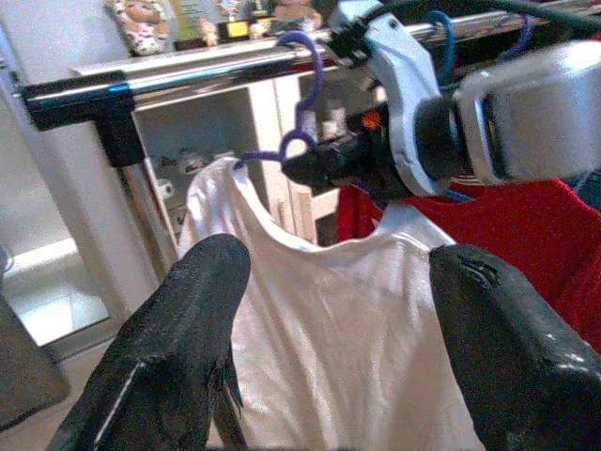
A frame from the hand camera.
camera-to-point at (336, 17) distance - 0.220 m
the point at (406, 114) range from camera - 0.210 m
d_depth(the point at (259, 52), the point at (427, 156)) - 0.054 m
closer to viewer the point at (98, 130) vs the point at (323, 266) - the point at (98, 130)
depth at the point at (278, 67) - 0.270 m
